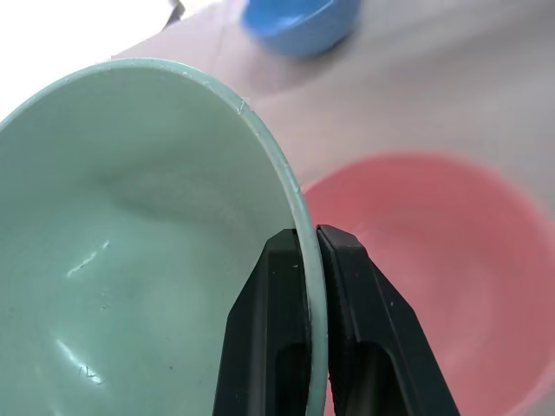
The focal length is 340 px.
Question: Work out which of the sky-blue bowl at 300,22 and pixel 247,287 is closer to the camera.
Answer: Pixel 247,287.

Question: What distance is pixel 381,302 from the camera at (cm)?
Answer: Approximately 6.3 centimetres.

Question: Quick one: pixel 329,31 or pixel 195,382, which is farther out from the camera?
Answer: Pixel 329,31.

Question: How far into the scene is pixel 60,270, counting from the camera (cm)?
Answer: Approximately 13.9 centimetres.

